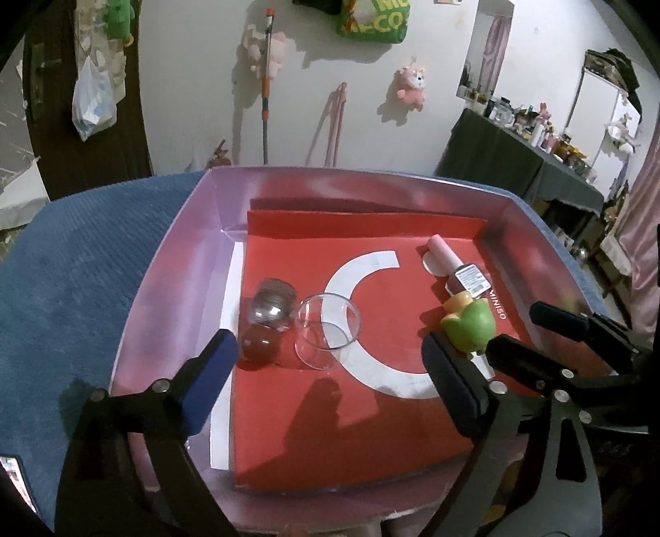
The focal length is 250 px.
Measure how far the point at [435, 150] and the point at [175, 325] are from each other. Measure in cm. About 167.1 centimeters
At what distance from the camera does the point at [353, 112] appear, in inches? About 46.4 inches
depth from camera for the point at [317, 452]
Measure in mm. About 116 millimeters
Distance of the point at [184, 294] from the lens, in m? About 0.149 meters
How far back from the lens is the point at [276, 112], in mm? About 1112 millimeters
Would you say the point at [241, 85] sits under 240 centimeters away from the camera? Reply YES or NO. YES
